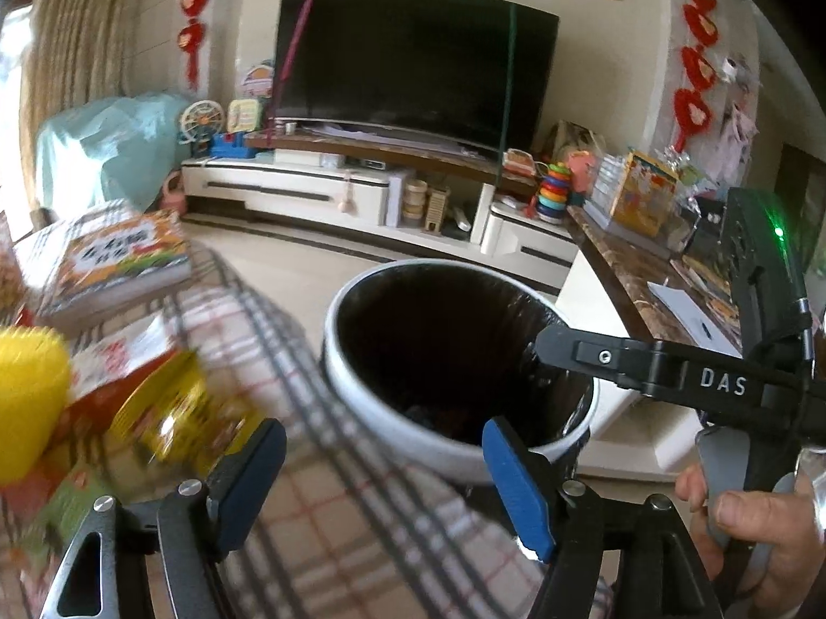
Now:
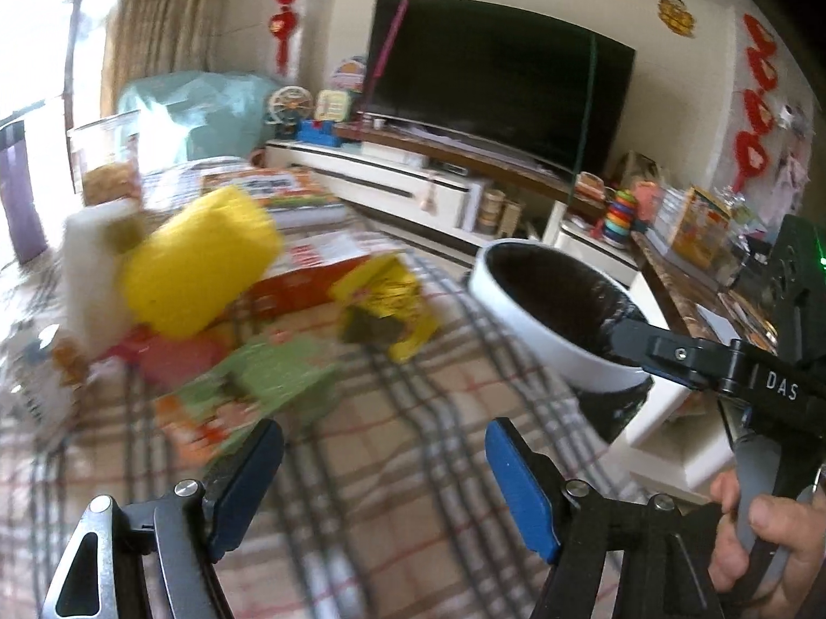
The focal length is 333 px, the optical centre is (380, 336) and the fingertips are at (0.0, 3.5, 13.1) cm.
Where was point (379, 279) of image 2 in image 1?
[166, 397]
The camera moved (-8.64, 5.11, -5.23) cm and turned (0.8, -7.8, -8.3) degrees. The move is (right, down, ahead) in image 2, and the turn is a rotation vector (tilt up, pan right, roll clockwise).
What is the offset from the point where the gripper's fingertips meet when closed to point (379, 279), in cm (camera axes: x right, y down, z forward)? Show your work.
Same point in image 1: (166, 397)
Lens distortion: too large to triangulate
Depth by eye ≈ 20.0 cm
Right of the camera = (x - centre x) * depth / focal length = (379 - 380) * 20.0 / 333 = -0.1 cm
Down from the camera = (y - centre y) * depth / focal length = (279 - 336) * 20.0 / 333 = -3.4 cm
Offset = (right, down, depth) - fingertips = (-0.1, -3.4, 20.0) - (0.0, 3.5, 13.1) = (-0.1, -6.9, 6.9) cm
Is that point where the fingertips would close? no
